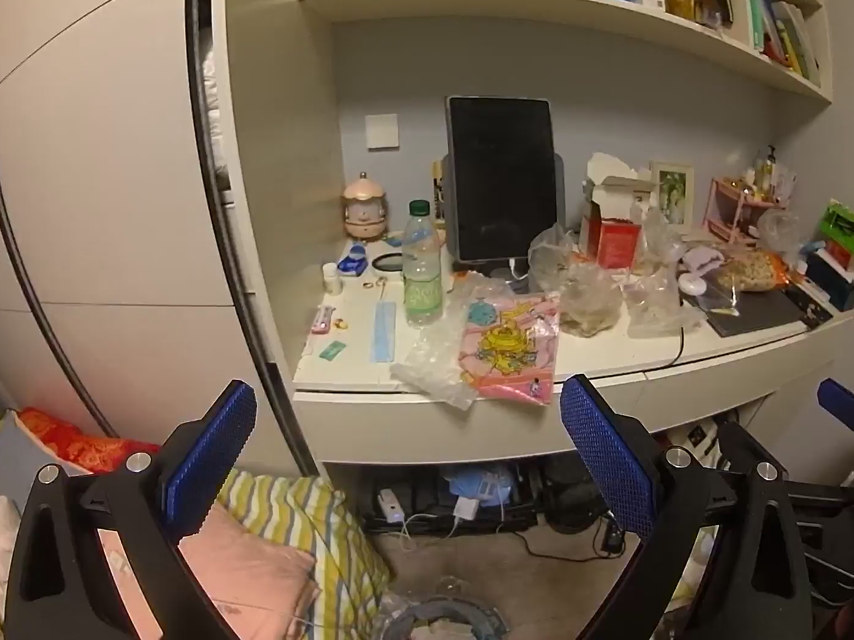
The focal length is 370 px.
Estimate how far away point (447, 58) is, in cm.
84.1
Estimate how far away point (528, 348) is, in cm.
54.6
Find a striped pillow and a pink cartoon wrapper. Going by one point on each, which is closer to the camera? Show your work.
Striped pillow: at (300, 513), depth ≈ 63.2 cm
Pink cartoon wrapper: at (509, 341), depth ≈ 56.5 cm
Depths: 56.5 < 63.2
Answer: pink cartoon wrapper
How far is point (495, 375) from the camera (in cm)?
51.0
